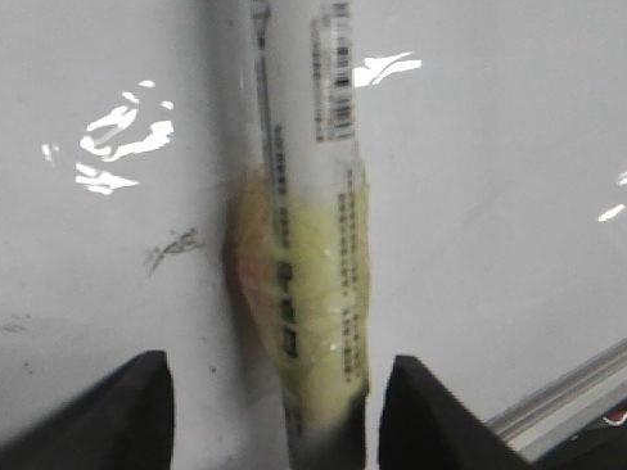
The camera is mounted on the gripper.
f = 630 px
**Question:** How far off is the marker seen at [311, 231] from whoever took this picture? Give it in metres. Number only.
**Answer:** 0.102

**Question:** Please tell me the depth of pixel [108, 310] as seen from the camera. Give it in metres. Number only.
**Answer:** 0.115

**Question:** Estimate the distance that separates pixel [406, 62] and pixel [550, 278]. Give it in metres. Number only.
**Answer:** 0.080

